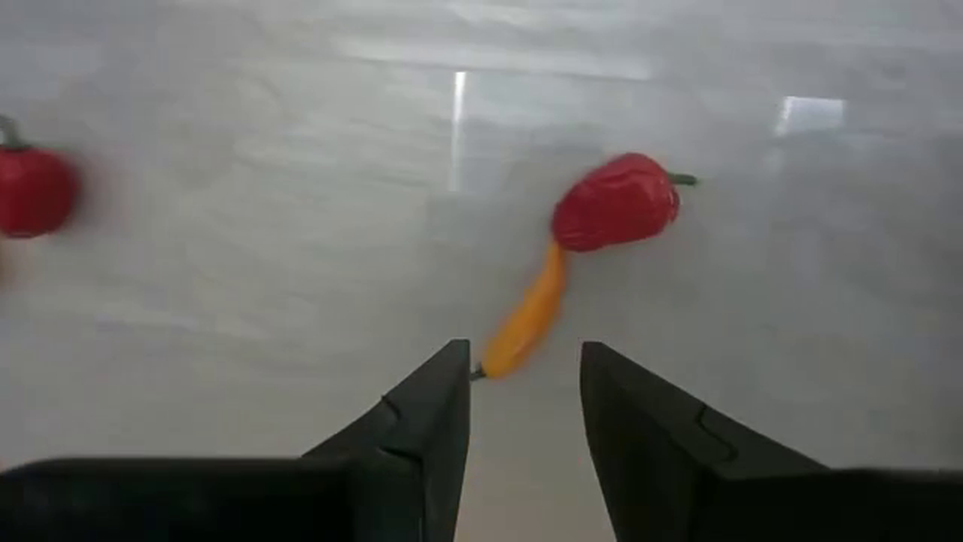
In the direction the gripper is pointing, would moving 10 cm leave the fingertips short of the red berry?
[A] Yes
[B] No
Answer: B
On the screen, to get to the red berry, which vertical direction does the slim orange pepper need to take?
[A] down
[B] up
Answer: B
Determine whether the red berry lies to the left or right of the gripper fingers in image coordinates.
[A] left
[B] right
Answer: B
